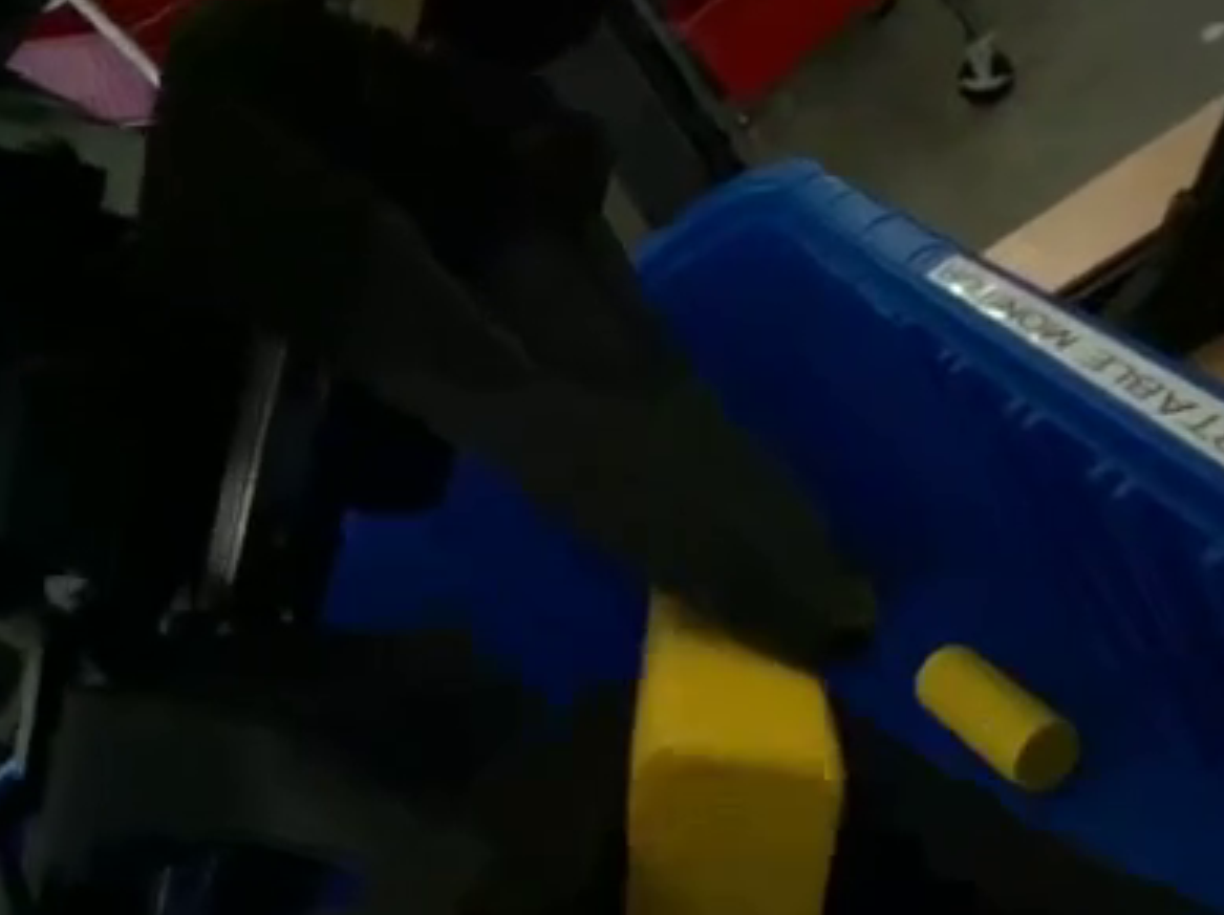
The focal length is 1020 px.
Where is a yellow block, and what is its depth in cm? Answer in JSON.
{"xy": [737, 781], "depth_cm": 7.6}
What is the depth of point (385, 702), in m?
0.125
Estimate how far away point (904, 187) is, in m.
2.370
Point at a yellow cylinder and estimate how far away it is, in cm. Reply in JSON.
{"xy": [976, 699], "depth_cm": 37.2}
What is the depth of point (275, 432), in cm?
13.4
